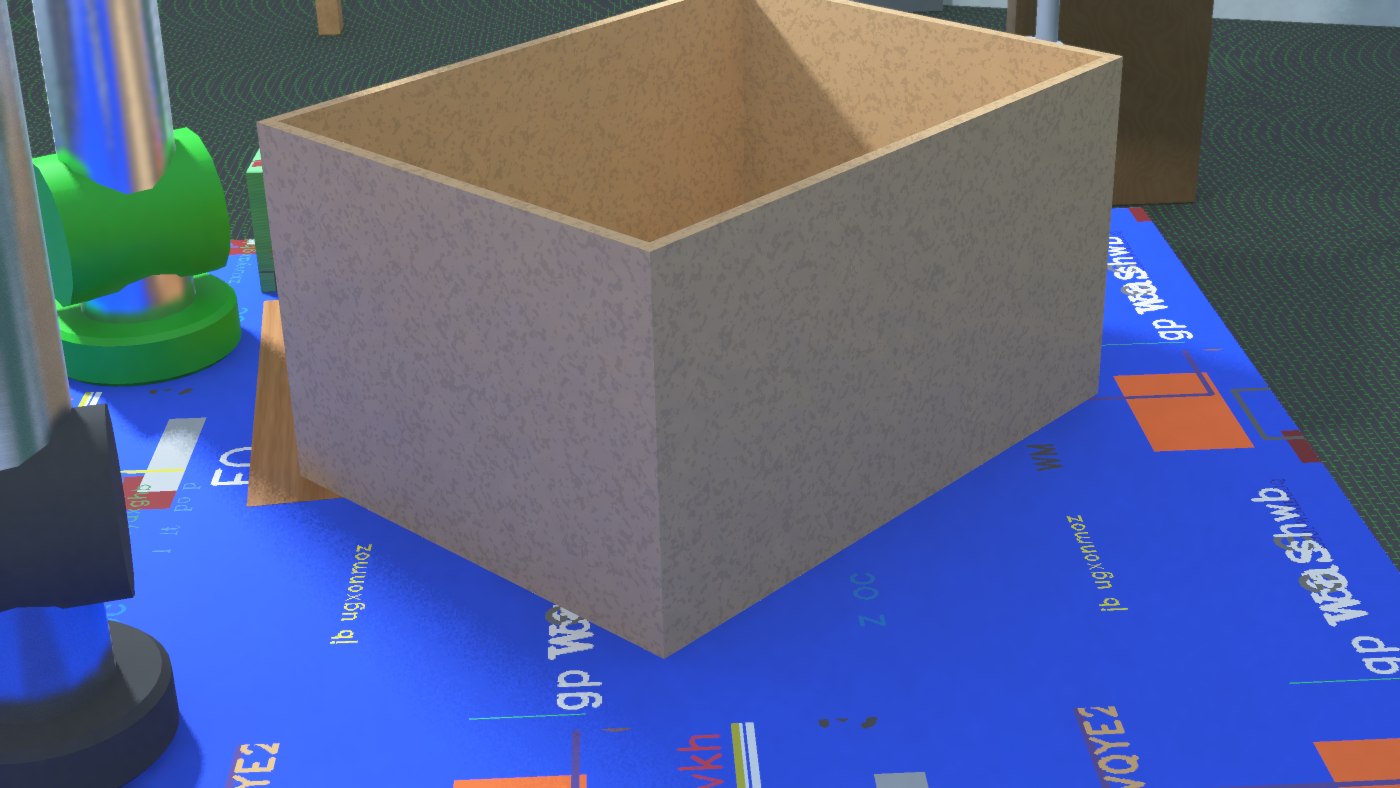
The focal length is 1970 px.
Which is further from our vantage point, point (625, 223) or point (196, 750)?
point (625, 223)

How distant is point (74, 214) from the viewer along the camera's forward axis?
1.240 metres

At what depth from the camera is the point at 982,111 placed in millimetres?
1067

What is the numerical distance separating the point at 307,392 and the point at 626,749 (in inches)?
13.13

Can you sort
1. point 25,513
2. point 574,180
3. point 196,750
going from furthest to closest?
1. point 574,180
2. point 196,750
3. point 25,513

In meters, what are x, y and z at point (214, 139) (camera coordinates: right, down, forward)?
(-0.909, -0.477, 3.683)

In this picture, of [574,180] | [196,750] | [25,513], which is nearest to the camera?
[25,513]

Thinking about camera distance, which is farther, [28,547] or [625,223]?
[625,223]

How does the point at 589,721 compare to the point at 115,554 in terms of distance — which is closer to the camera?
the point at 115,554

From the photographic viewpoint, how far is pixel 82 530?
850 millimetres

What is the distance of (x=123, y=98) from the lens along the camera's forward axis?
48.50 inches

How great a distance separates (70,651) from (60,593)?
1.51 inches

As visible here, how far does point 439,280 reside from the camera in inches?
39.82

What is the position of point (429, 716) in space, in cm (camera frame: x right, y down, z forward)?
(-13.1, 15.6, 94.9)

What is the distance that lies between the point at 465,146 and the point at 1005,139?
326mm

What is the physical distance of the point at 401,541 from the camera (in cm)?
110.2

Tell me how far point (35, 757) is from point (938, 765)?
0.406 metres

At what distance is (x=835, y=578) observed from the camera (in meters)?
1.056

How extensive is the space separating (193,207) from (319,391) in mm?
223

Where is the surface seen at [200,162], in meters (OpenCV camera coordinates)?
(-0.327, -0.151, 1.286)

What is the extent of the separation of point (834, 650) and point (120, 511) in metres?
0.355

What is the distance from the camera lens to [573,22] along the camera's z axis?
437.1 centimetres

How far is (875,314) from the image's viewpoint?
1041 mm
